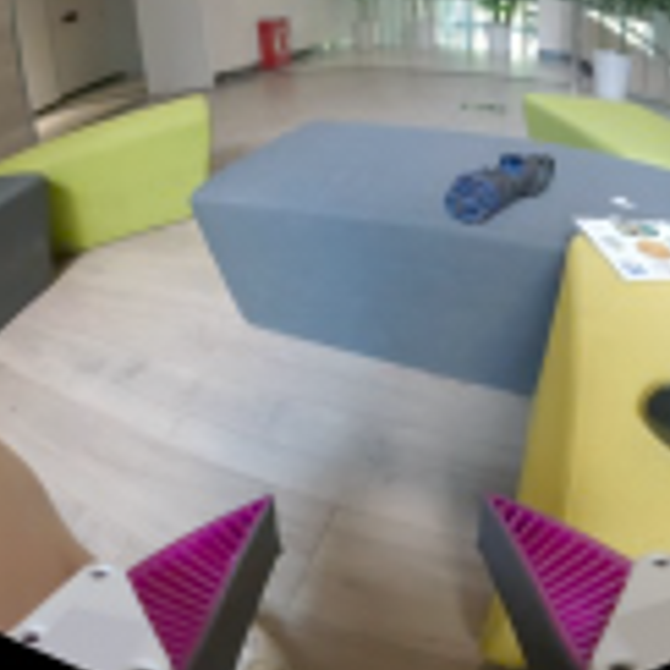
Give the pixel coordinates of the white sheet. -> (661, 255)
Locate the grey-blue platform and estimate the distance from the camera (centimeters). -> (359, 238), 73.3cm
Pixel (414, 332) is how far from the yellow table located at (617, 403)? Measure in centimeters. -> The distance is about 54.8cm.
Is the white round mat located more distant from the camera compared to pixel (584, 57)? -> I don't see the white round mat anywhere in the frame.
